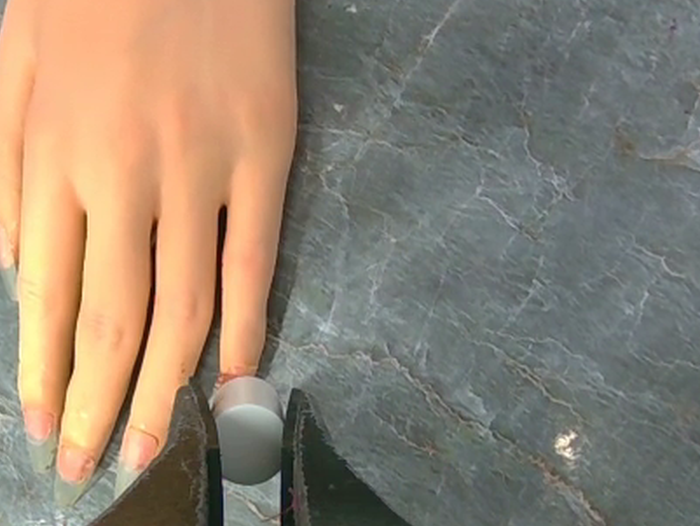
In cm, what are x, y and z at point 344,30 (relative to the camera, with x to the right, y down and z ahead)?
(-0.2, -6.0, 18.4)

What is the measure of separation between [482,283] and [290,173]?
0.188ft

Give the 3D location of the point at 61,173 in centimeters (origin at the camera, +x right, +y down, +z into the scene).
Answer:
(-7.1, -2.2, 16.4)

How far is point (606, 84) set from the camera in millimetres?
170

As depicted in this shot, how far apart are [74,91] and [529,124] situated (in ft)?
0.36

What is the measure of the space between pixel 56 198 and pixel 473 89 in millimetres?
107

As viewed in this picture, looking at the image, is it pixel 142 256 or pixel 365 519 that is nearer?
pixel 365 519

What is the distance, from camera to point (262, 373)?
18.1 centimetres

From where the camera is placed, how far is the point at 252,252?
0.17 m

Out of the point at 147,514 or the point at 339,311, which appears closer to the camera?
the point at 147,514

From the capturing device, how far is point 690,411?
160mm

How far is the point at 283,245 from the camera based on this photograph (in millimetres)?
183

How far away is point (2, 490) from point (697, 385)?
0.632ft

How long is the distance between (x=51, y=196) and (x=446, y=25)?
108mm

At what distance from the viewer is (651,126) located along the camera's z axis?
0.17m

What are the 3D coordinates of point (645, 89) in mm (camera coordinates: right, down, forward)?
(67, -39, 168)

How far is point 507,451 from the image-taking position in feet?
0.55

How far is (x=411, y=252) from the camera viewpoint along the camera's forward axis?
0.577 ft

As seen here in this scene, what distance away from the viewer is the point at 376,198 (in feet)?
0.59

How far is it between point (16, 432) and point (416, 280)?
0.13 m
